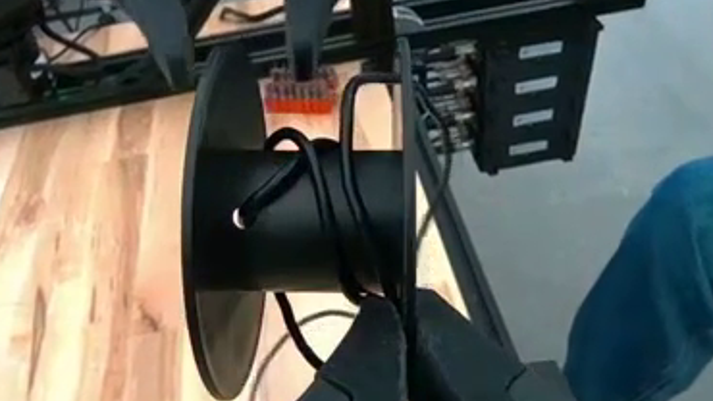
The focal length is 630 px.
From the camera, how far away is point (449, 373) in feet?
0.25

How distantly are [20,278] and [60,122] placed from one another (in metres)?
0.20

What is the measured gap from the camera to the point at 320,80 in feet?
1.97

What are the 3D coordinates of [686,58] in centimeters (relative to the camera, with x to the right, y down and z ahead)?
(95.6, -41.0, 183.8)

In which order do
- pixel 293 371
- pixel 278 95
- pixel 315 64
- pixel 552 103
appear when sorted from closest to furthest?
pixel 315 64 → pixel 293 371 → pixel 278 95 → pixel 552 103

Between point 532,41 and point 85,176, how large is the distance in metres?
0.46

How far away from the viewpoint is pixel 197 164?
0.12 metres

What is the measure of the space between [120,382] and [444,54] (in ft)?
1.47

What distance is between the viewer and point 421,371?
0.09 metres

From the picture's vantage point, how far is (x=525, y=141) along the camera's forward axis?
2.402 ft

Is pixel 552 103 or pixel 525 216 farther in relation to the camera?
pixel 525 216

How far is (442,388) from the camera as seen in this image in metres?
0.07

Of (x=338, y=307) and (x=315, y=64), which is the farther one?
(x=338, y=307)

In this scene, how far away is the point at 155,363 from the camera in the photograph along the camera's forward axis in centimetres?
40.5

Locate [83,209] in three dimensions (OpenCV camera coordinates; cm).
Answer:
(-23.1, 0.7, 52.0)

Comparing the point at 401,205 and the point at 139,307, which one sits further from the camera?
the point at 139,307

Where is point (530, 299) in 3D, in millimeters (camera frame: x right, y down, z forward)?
(358, 204, 1289)

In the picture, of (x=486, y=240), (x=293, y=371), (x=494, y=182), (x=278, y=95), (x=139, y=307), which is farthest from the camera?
(x=494, y=182)

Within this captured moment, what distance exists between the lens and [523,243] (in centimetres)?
139.8

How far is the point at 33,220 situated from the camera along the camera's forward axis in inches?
20.32

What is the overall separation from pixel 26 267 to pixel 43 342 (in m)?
0.08

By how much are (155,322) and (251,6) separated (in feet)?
1.43

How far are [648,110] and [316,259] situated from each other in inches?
69.32
